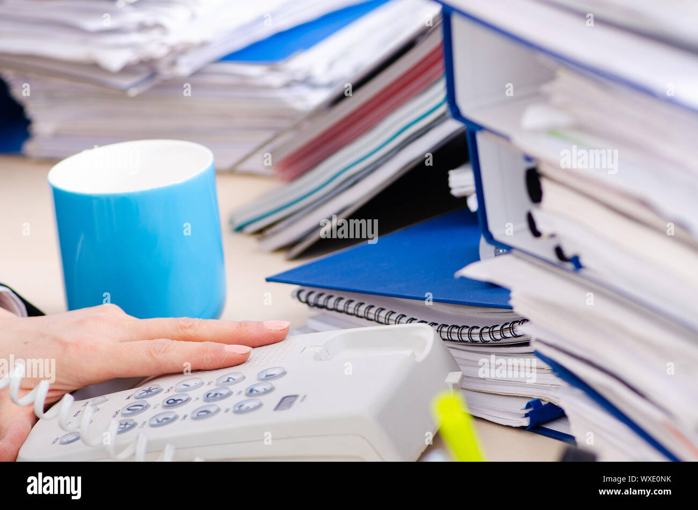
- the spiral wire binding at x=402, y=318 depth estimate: 23.0 inches
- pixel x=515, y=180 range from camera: 19.8 inches
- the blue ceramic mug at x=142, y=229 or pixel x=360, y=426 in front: Pixel x=360, y=426
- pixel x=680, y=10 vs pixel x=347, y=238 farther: Pixel x=347, y=238
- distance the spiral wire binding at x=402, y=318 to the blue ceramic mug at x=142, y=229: 5.8 inches
